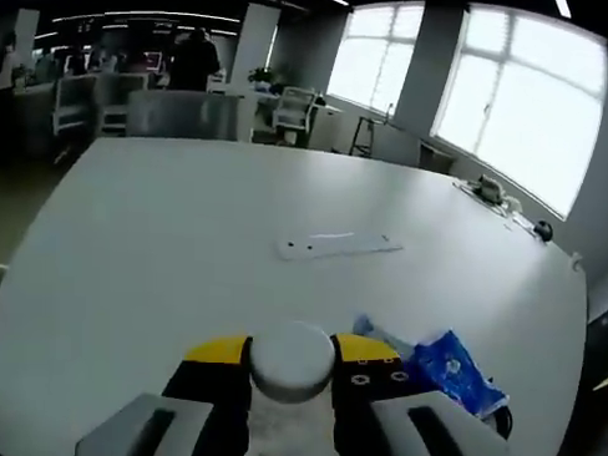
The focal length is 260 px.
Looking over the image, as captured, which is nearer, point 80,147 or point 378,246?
point 378,246

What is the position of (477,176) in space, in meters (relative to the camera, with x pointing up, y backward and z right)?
(0.486, -2.129, 1.702)

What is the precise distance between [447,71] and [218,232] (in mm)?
3028

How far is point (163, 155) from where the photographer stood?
0.639m

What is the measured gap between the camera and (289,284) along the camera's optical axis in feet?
1.219

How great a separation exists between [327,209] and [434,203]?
1.719ft

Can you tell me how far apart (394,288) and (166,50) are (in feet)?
10.640

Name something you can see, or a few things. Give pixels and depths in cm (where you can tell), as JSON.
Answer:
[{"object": "blue packet", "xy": [449, 370], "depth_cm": 25.1}, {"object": "desk", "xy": [172, 248], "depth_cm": 36.1}, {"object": "flat white strip", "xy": [338, 246], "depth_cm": 48.9}, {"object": "clear bottle", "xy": [287, 398]}]

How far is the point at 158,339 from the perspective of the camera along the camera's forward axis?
0.774 feet

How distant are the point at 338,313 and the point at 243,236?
20.3 centimetres

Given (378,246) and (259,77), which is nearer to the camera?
(378,246)

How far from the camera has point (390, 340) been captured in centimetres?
30.5

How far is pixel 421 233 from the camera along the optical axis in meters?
0.640

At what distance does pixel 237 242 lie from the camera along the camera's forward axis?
1.380 ft

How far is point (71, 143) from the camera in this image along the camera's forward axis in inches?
67.22

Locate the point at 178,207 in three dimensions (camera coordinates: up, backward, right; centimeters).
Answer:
(3.8, -45.6, -23.5)

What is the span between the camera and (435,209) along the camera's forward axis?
84.4cm

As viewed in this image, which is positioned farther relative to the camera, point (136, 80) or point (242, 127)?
point (242, 127)
